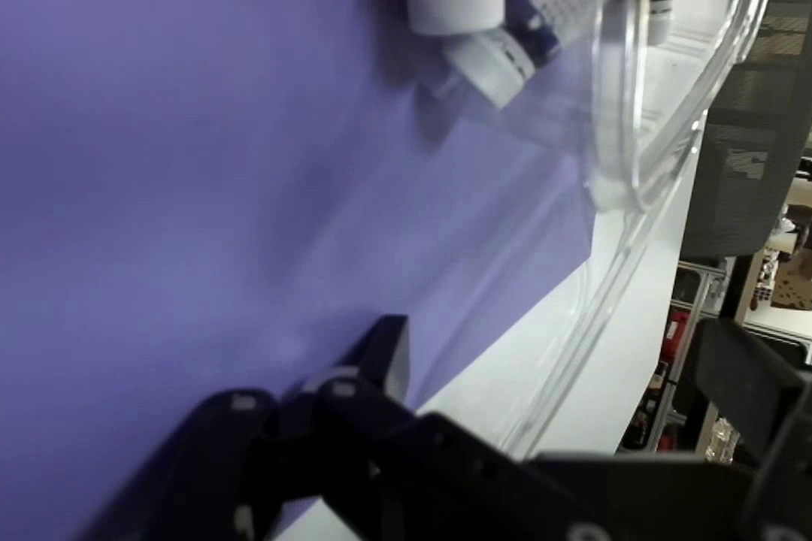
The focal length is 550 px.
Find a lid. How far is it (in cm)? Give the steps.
Location: (485, 55)
Endpoints: (469, 80), (511, 35)
Size in pixels = sqrt((511 - 469)**2 + (80 - 35)**2) = 62 px
Physical size ~ 1.3 cm
Depth = focal length * physical size / size in pixels = 550 * 1.3 / 62 = 11.5 cm
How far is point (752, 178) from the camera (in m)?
0.696
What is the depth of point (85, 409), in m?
0.089
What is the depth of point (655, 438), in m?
2.721
